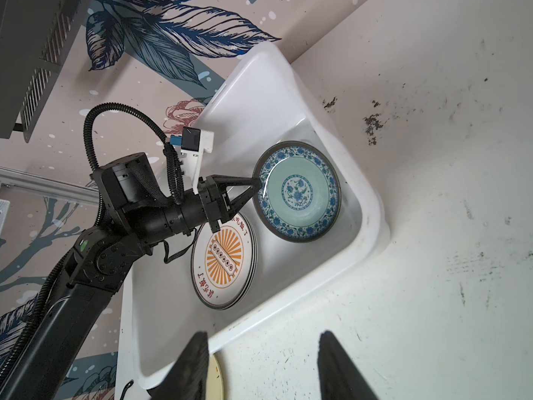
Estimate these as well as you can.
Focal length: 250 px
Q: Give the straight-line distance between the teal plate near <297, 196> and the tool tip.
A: 0.313m.
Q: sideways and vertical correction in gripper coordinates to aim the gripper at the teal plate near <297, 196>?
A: Right by 0.059m, then down by 0.089m.
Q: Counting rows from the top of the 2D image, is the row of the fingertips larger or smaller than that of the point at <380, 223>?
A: Larger.
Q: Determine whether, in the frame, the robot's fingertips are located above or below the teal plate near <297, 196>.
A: Below.
